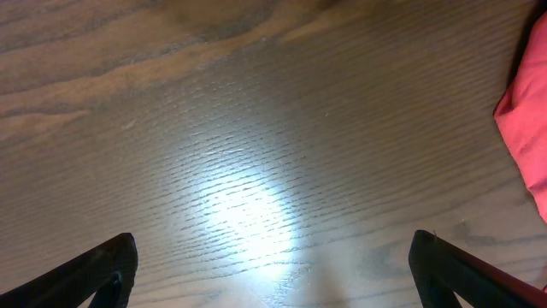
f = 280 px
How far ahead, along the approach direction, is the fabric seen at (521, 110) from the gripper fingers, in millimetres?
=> about 118 mm
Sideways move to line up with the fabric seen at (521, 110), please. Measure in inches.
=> right 6.9 in
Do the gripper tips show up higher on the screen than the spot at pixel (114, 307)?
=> yes
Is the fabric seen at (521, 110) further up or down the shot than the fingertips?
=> up
